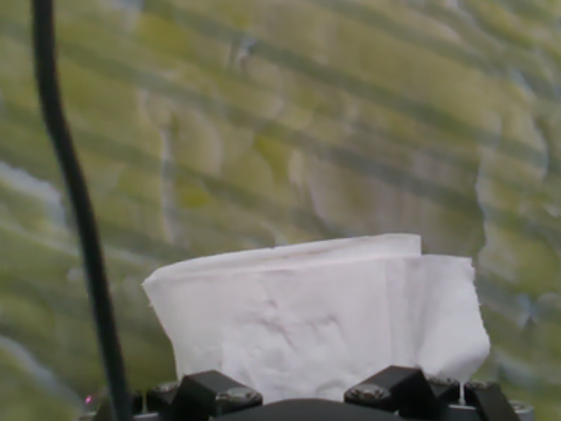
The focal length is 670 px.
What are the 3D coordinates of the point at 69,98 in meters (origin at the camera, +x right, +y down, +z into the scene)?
(-0.108, -0.057, 0.350)

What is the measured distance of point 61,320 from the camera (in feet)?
1.12

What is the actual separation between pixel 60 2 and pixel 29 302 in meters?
0.15

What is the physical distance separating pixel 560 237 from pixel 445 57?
120mm

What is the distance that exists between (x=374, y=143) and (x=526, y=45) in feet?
0.35

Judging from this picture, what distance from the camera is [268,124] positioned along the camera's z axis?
0.36 meters

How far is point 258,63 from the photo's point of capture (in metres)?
0.36

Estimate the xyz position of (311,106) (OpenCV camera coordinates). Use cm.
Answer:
(1.7, -5.7, 36.3)

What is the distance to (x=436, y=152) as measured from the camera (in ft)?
1.21

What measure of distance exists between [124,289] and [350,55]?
0.17 m

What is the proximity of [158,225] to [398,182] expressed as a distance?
0.426 feet

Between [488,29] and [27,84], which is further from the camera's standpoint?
[488,29]

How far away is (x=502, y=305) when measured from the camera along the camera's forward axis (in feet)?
1.20

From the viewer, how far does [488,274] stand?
36.6cm

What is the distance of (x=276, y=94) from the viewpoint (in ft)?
1.19

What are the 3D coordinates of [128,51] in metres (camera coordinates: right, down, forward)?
(-0.079, -0.084, 0.355)

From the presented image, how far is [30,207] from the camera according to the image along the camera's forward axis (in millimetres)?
344

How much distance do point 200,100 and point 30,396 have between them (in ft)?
0.55

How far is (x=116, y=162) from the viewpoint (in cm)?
35.0

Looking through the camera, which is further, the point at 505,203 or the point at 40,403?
the point at 505,203

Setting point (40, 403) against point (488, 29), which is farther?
point (488, 29)
